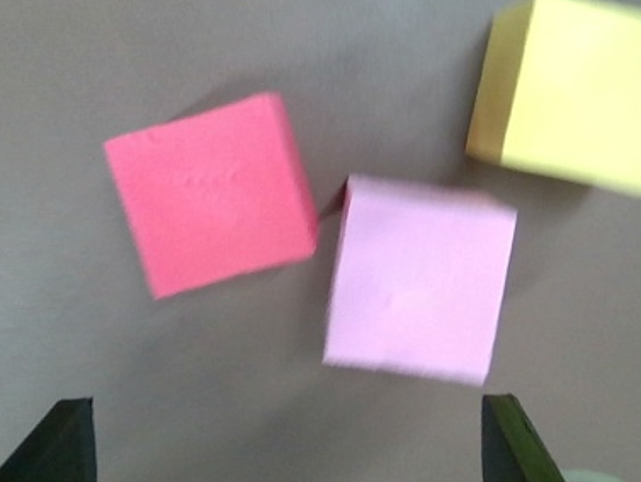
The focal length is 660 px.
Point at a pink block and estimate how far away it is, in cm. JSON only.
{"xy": [213, 186], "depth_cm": 23.6}
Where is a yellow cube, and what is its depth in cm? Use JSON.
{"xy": [587, 80], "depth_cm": 23.0}
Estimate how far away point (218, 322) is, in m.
0.301
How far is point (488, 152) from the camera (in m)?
0.248
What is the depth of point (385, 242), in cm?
23.7
